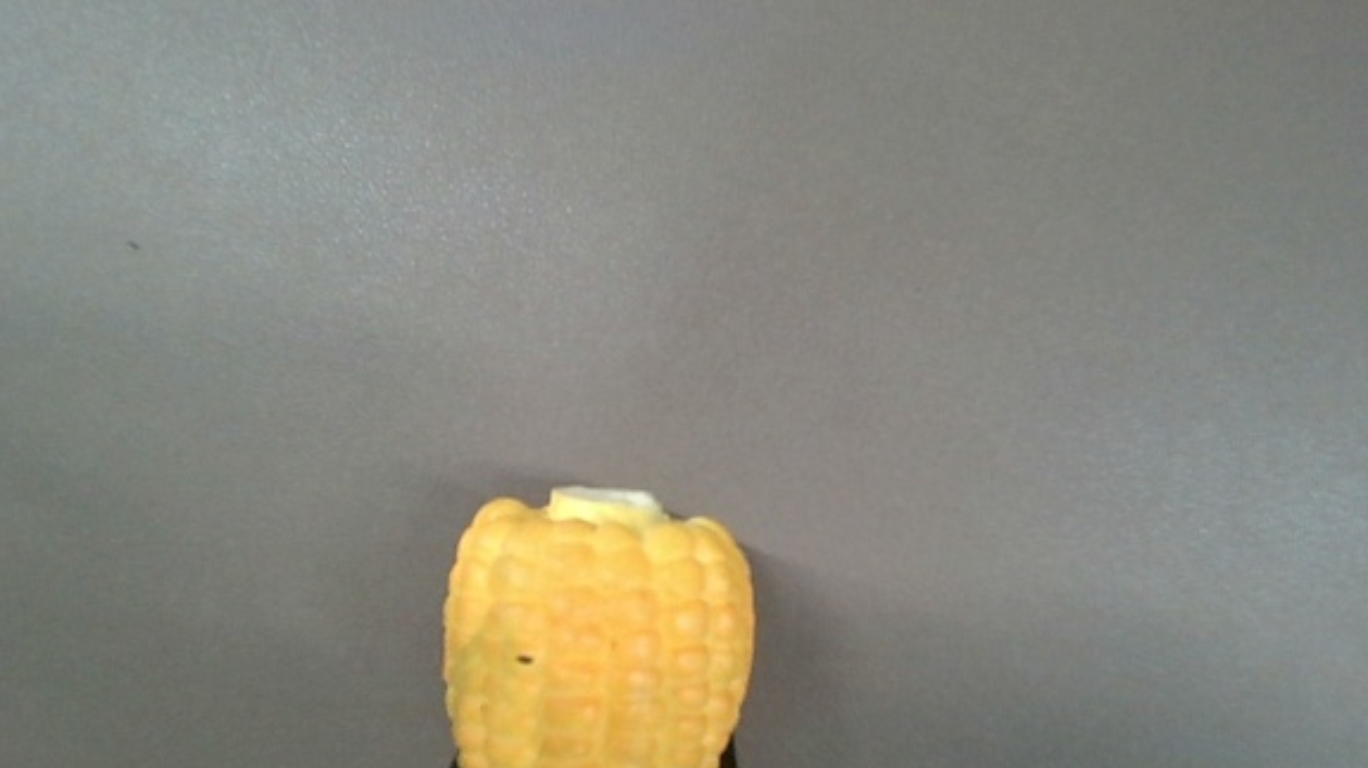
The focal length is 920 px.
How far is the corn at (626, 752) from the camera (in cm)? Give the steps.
True size: about 3.7 cm
Edge pixels: (460, 752), (722, 752)
Size in pixels = 722 - 460 = 262 px
Distance from the camera = focal length * true size / size in pixels = 920 * 3.7 / 262 = 13.0 cm
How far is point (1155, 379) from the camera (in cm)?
16.3
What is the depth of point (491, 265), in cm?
16.9
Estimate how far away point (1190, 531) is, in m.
0.164
